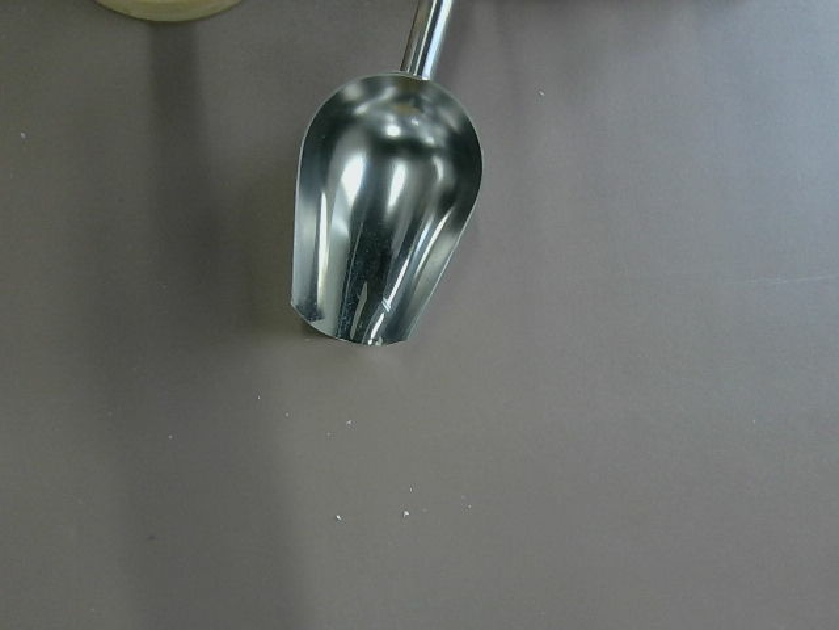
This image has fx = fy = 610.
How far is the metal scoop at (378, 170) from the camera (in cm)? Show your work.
True span: about 9.6 cm
Edges: (298, 164), (480, 178)
Span in the image = sqrt((480 - 298)^2 + (178 - 164)^2) = 183 px
Distance = focal length * true span / span in the image = 610 * 9.6 / 183 = 32.0 cm
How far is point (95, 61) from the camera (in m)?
0.345
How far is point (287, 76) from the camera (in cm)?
35.4
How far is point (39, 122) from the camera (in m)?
0.342
